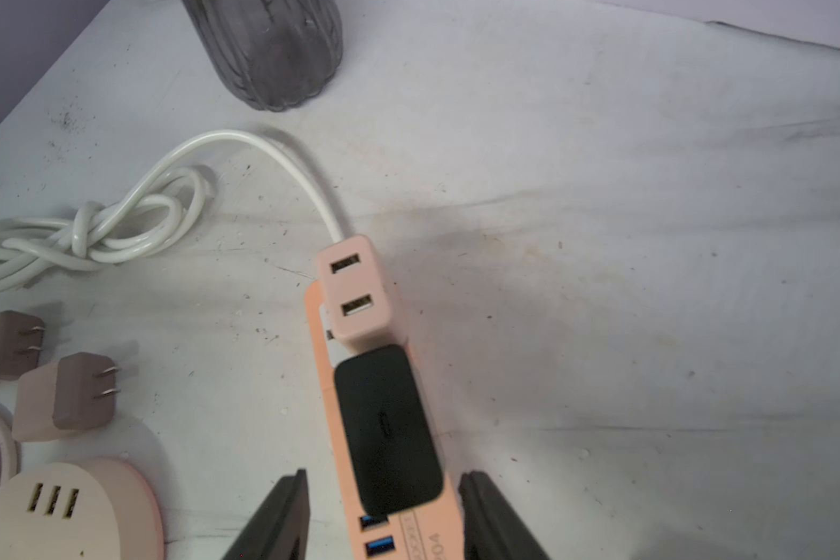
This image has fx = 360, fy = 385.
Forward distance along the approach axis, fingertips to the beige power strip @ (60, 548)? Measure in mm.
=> 44
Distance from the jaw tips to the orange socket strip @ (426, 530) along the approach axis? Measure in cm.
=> 3.1
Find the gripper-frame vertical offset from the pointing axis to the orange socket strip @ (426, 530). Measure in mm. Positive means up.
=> -66
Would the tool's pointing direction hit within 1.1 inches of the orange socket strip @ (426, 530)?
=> No
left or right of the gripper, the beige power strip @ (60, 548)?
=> left
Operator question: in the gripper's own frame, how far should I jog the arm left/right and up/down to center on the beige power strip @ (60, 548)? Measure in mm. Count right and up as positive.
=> -163, -103
